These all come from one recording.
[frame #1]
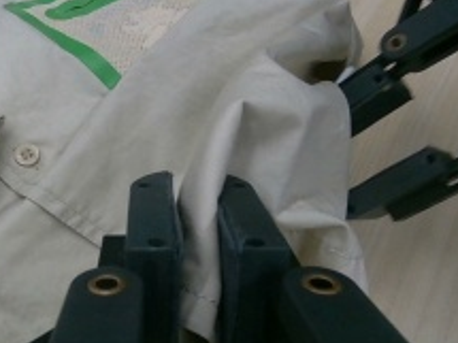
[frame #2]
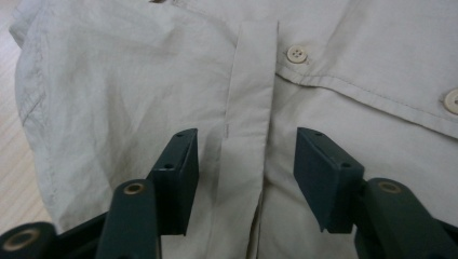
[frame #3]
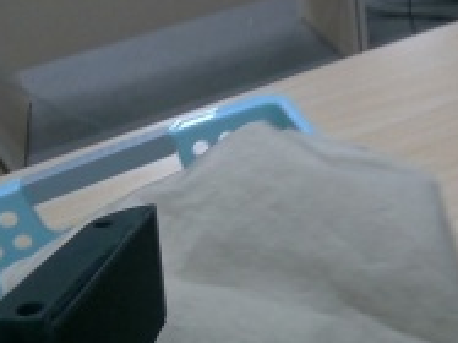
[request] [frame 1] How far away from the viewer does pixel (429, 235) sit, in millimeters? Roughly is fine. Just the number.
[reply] 206
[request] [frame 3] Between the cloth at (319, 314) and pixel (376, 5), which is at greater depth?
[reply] pixel (376, 5)
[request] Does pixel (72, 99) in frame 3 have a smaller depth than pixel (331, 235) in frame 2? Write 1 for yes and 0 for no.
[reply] 0
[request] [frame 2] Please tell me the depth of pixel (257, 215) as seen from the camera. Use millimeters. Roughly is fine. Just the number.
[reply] 93
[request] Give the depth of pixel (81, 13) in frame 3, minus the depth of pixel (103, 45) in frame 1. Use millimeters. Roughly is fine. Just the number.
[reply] 1341
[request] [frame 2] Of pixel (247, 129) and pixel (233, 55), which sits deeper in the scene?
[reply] pixel (233, 55)
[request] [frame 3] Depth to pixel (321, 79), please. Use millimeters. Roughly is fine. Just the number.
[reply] 472
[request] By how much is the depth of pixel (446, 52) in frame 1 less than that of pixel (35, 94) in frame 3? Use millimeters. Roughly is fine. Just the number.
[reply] 2106
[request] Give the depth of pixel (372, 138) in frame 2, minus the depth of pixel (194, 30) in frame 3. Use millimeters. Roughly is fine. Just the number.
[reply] -2356
